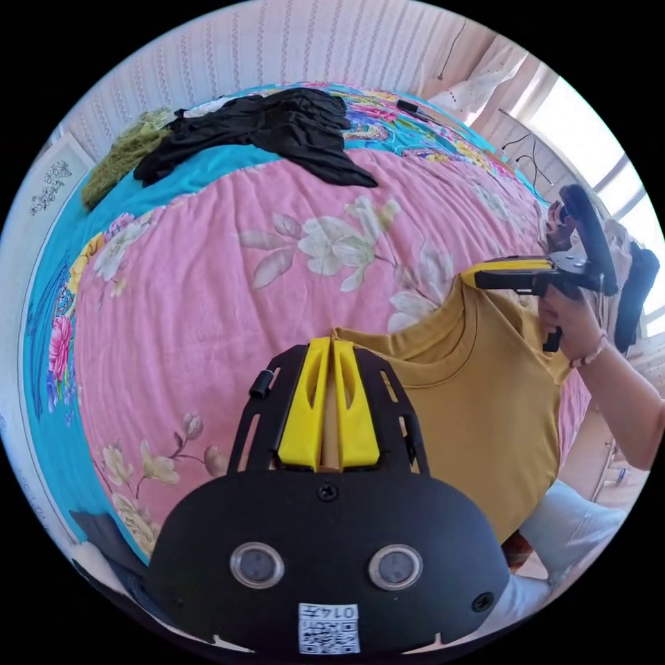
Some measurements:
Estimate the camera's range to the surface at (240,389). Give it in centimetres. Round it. About 17 centimetres
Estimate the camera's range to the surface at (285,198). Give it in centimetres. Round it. About 23 centimetres
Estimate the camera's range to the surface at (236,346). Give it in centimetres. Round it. About 18 centimetres
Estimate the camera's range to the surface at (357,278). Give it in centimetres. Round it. About 22 centimetres
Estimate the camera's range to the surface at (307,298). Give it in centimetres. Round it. About 20 centimetres
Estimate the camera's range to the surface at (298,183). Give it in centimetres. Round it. About 24 centimetres
